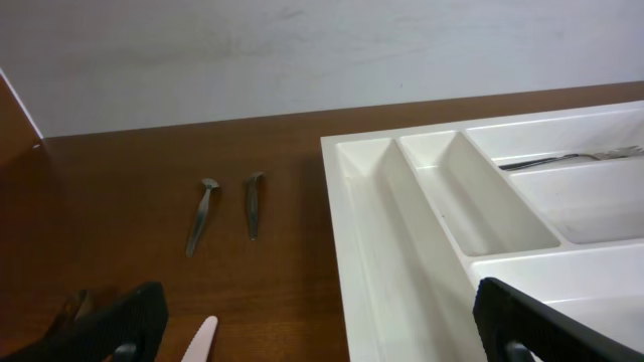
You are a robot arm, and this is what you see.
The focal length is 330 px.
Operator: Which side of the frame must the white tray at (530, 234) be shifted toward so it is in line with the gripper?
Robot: left
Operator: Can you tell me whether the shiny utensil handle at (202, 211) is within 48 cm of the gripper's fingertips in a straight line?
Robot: yes
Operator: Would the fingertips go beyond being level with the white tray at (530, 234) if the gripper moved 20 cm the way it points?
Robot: yes
